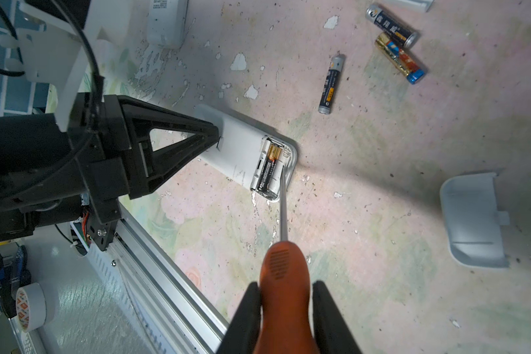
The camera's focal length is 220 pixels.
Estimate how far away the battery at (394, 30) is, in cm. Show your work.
Real size ≈ 4.2 cm
Opposite edges: (366, 10), (412, 43)
Size in pixels = √((412 − 366)² + (43 − 10)²) = 57 px
Depth = focal length × real size / size in pixels = 220 × 4.2 / 57 = 16.2 cm
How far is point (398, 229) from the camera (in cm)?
17.0
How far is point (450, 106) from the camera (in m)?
0.154
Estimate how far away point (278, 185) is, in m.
0.214
